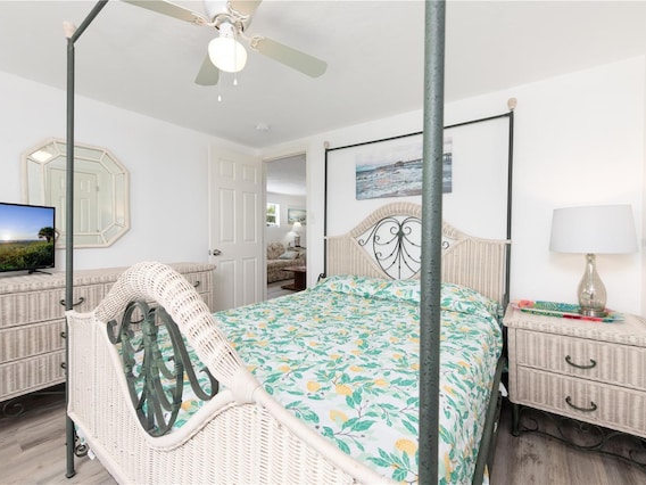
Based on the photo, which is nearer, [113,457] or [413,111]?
[113,457]

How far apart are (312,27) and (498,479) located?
2593 mm

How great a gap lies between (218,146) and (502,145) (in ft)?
9.52

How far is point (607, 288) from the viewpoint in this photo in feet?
7.18

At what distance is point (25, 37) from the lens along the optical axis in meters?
1.86

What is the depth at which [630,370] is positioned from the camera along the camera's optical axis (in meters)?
1.68

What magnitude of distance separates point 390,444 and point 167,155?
3.34 meters

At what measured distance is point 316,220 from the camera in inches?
144

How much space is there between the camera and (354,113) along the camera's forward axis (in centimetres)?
305

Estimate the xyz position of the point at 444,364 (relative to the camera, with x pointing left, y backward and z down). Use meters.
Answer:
(-0.49, -1.29, 0.49)

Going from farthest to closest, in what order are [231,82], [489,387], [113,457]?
1. [231,82]
2. [489,387]
3. [113,457]

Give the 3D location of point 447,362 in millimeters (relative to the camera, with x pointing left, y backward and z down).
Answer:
(-509, -1313, 492)

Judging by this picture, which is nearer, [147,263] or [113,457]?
[147,263]

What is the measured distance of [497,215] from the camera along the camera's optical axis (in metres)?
2.58

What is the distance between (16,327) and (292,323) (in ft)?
5.69

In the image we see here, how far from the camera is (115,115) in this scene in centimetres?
286

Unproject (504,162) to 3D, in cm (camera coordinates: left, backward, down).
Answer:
(-144, -256, -64)

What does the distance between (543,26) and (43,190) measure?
356 centimetres

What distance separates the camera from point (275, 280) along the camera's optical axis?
24.7ft

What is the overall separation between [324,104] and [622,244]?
231 centimetres

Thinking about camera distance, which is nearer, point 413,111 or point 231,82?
point 231,82

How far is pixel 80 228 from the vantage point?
2.65m

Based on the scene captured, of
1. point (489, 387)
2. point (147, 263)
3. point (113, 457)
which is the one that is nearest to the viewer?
point (147, 263)
